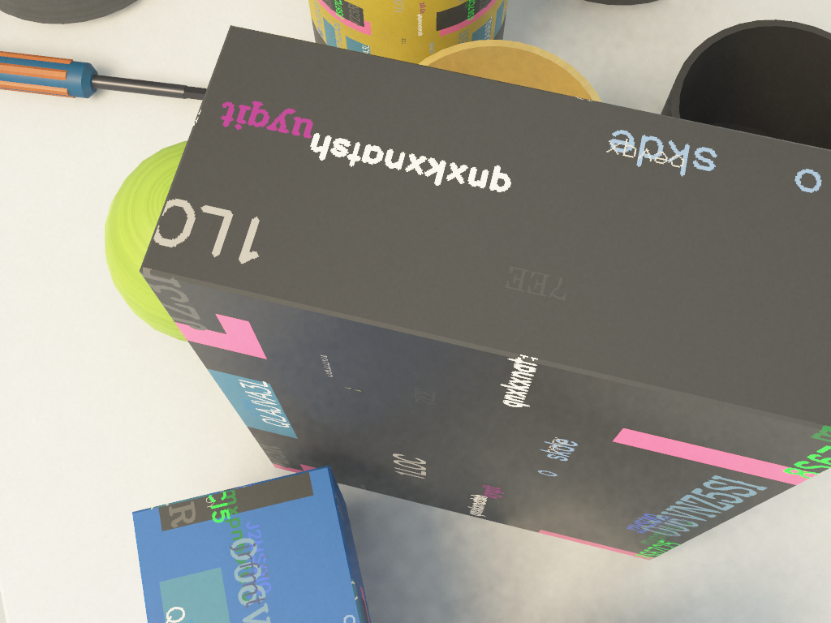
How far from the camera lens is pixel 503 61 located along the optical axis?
1.300ft

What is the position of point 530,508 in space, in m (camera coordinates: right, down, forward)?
(0.041, 0.070, 0.352)

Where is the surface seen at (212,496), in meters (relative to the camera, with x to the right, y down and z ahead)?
(-0.066, 0.060, 0.324)

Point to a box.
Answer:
(502, 293)

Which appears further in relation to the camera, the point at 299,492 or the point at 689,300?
the point at 299,492

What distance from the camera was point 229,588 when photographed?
0.314 m

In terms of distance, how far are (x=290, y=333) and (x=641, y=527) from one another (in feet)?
0.544

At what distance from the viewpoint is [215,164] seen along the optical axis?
0.218 metres

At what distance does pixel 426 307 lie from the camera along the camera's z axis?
206 mm

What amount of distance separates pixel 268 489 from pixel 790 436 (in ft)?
0.577

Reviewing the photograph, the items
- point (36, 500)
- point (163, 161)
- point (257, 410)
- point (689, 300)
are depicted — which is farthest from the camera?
point (36, 500)

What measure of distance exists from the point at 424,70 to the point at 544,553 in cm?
23.1

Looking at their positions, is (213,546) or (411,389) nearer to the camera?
(411,389)

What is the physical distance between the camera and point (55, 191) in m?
0.451

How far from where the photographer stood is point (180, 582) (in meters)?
0.315

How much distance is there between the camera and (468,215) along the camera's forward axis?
0.213m

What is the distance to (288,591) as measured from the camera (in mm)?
314

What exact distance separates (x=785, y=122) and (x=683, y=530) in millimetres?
209
